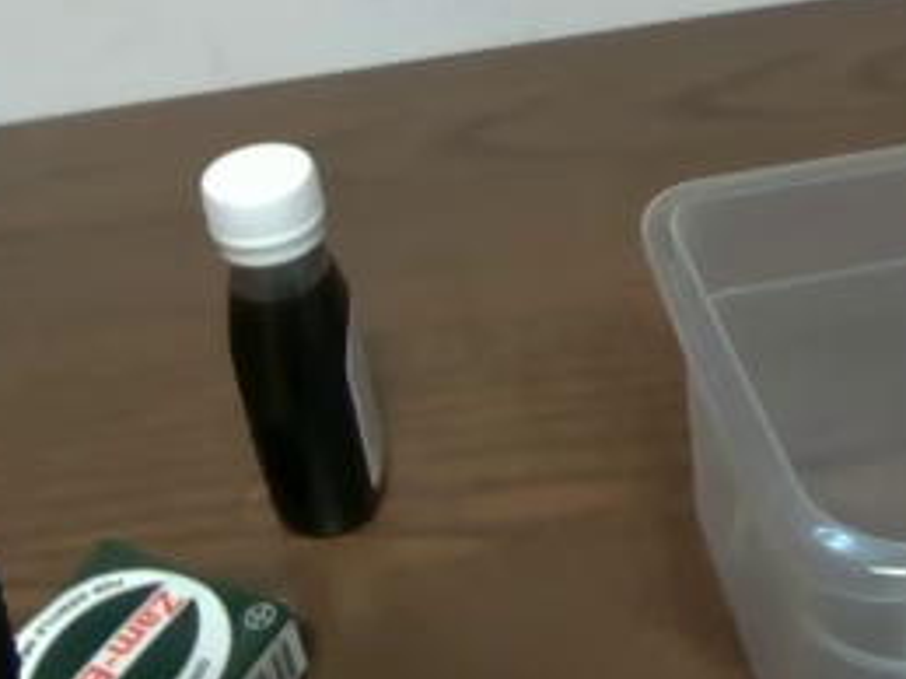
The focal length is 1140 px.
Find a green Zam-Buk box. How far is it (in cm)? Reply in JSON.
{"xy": [166, 659], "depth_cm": 27.9}
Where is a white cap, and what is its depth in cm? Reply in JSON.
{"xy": [257, 183], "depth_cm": 29.8}
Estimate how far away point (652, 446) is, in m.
0.365
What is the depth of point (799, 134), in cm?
52.2
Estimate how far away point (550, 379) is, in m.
0.395
